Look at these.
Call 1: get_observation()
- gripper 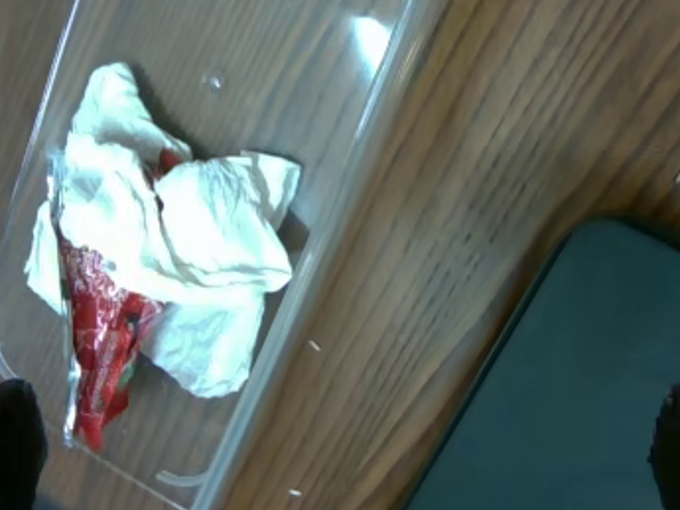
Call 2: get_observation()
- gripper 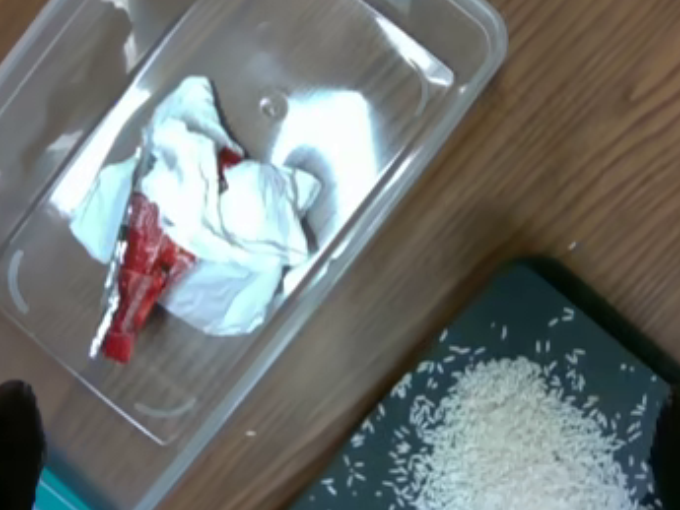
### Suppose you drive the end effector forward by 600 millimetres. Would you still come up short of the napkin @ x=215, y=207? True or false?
False.

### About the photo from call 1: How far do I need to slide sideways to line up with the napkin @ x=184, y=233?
Left: 67 millimetres.

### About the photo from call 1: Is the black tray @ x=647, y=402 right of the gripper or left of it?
Right.

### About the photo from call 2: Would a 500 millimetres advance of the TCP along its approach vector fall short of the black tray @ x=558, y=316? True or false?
False.

